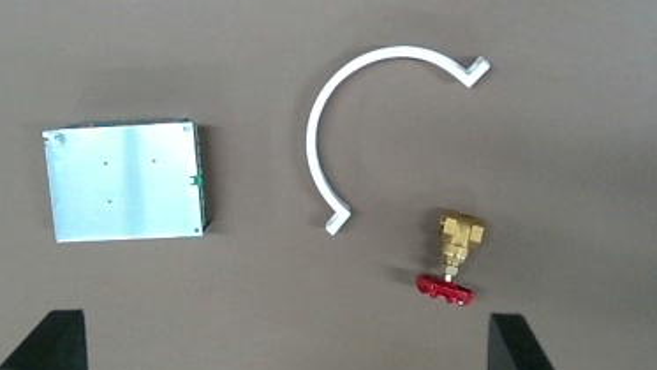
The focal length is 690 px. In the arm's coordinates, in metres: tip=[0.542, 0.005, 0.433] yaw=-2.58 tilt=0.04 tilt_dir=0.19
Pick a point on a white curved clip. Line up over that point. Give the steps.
White curved clip: at (316, 131)
Spot straight below the gripper: (337, 126)
Error right in the picture ~ -0.019 m
Error up in the picture ~ -0.004 m
Picture right, in the arm's axes = (cos(yaw), sin(yaw)) = (cos(-2.58), sin(-2.58)) = (-0.846, -0.533)
Picture up, in the arm's axes = (-sin(yaw), cos(yaw)) = (0.533, -0.846)
Move = error right * picture right + error up * picture up = -0.019 * (-0.846, -0.533) + (-0.004) * (0.533, -0.846) = (0.014, 0.014) m
Target = tip + move = (0.542, 0.005) + (0.014, 0.014) = (0.556, 0.019) m
Distance to move = sqrt(0.014**2 + 0.014**2) = 0.01980 m
Lined up before moving (within 0.02 m)? 0.01980 < 0.02, so yes
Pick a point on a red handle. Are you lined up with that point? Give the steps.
Red handle: at (444, 289)
Spot straight below the gripper: (337, 126)
Error right in the picture ~ 0.088 m
Error up in the picture ~ -0.136 m
Picture right, in the arm's axes = (cos(yaw), sin(yaw)) = (cos(-2.58), sin(-2.58)) = (-0.846, -0.533)
Picture up, in the arm's axes = (-sin(yaw), cos(yaw)) = (0.533, -0.846)
Move = error right * picture right + error up * picture up = 0.088 * (-0.846, -0.533) + (-0.136) * (0.533, -0.846) = (-0.147, 0.068) m
Target = tip + move = (0.542, 0.005) + (-0.147, 0.068) = (0.395, 0.073) m
Distance to move = sqrt((-0.147)**2 + 0.068**2) = 0.162 m
Lined up (within 0.02 m)? 0.162 >= 0.02, so no
